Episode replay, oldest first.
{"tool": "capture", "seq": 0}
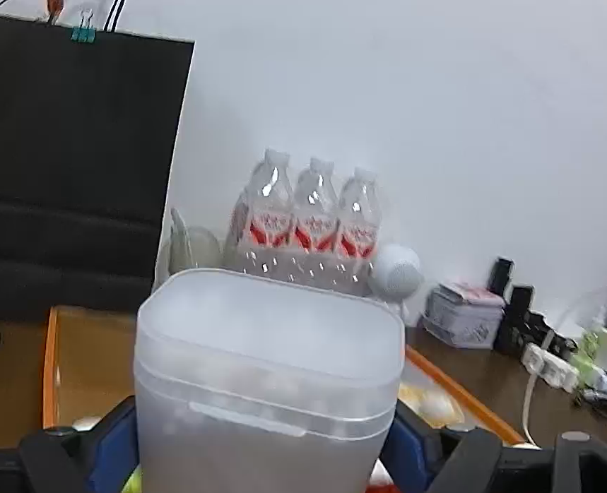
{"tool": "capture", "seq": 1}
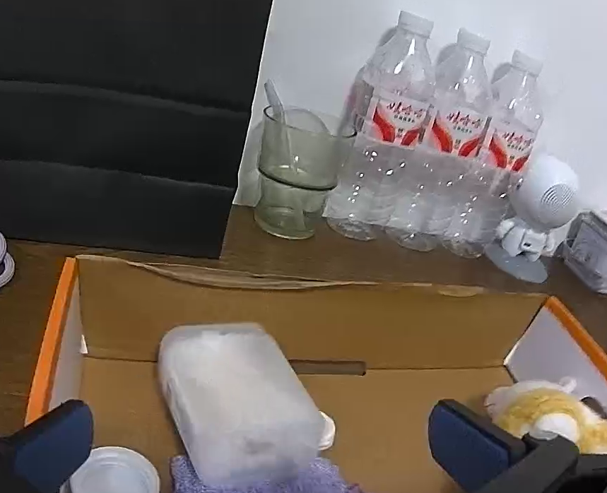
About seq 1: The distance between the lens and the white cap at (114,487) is 204 mm.
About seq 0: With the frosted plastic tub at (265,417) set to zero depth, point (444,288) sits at 690 mm.
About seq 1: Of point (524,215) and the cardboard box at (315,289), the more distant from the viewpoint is point (524,215).
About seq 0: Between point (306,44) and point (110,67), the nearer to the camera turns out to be point (110,67).
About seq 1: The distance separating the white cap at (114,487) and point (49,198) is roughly 245 mm.
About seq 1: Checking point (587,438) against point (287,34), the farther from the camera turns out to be point (287,34).
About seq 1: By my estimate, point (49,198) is 369 mm from the camera.
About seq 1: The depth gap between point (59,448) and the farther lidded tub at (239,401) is 136 mm.
